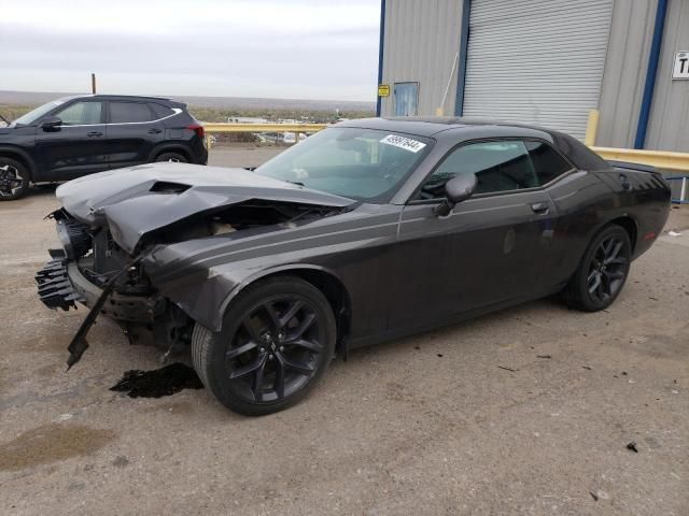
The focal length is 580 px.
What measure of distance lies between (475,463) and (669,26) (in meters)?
9.65

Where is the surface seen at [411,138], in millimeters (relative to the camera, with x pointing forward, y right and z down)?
(3871, 452, -806)

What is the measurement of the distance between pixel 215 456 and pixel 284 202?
4.42 feet

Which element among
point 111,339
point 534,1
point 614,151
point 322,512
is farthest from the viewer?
point 534,1

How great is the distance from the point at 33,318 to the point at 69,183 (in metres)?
1.05

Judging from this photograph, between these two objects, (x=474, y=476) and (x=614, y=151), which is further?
(x=614, y=151)

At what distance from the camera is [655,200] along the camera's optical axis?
508 cm

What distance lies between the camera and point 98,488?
2492 millimetres

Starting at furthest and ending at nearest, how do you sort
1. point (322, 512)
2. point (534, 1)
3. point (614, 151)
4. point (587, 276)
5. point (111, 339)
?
point (534, 1), point (614, 151), point (587, 276), point (111, 339), point (322, 512)

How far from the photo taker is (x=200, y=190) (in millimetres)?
3088

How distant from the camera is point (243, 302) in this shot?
9.44 feet

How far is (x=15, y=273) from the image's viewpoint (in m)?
5.36

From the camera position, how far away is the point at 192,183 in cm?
331

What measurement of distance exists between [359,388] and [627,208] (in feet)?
9.45

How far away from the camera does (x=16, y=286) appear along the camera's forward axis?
16.3 feet

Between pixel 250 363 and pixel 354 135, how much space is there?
77.3 inches

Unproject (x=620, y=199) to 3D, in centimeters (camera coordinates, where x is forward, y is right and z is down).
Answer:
(471, 226, -48)

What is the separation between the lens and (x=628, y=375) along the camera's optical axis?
3.73 m

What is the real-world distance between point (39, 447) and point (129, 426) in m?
0.41

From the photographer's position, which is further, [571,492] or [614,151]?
[614,151]

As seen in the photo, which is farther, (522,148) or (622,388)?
(522,148)

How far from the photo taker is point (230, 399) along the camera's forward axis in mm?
2959

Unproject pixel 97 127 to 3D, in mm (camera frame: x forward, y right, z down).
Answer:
(9797, -4198, -2222)
